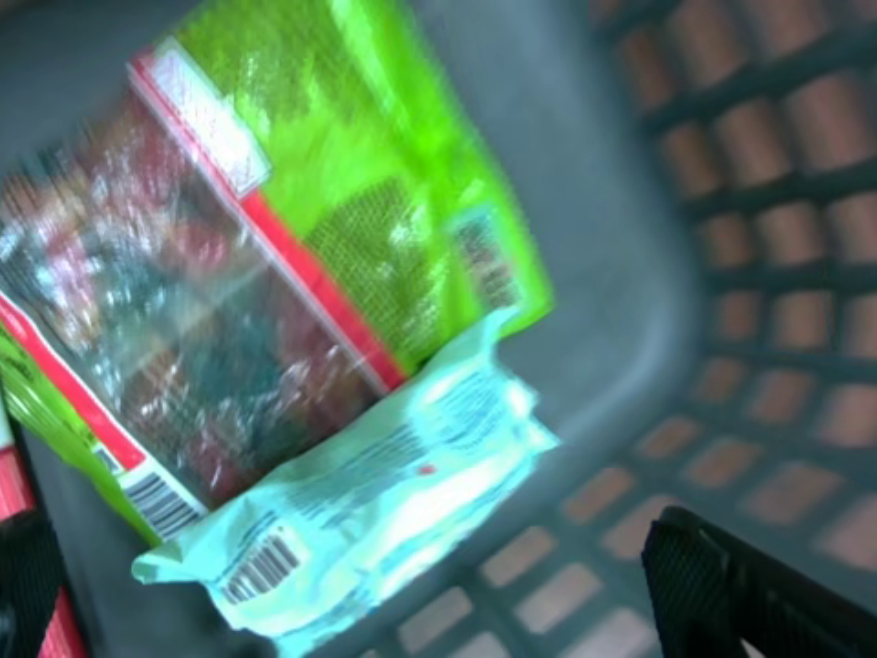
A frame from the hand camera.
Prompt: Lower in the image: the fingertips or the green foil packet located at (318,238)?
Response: The fingertips.

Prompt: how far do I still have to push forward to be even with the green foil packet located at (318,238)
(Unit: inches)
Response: Around 4 in.

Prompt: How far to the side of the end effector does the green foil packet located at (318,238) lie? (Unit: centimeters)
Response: 1 cm left.

